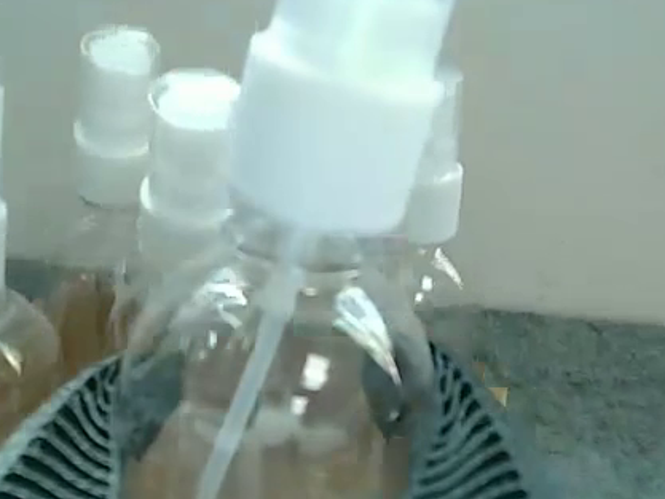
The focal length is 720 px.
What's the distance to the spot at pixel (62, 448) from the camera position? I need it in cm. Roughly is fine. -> Approx. 9 cm
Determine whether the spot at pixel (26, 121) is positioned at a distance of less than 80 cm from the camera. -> Yep
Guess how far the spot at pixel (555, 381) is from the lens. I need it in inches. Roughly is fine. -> Approx. 12 in
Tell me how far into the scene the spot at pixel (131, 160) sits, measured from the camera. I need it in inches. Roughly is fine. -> Approx. 6 in
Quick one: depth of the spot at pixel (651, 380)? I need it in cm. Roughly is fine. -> Approx. 31 cm
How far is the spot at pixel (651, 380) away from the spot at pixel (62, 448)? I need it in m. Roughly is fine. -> Approx. 0.27 m
